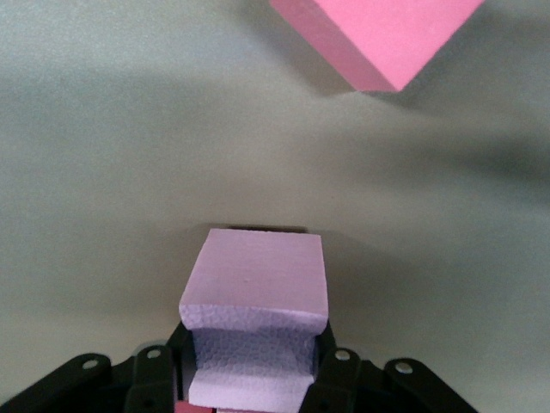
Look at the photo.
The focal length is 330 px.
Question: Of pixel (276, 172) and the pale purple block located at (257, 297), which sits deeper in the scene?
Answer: Pixel (276, 172), it's more distant.

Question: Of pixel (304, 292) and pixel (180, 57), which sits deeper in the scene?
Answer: Pixel (180, 57), it's more distant.

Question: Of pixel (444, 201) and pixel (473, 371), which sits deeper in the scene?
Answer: Pixel (473, 371), it's more distant.

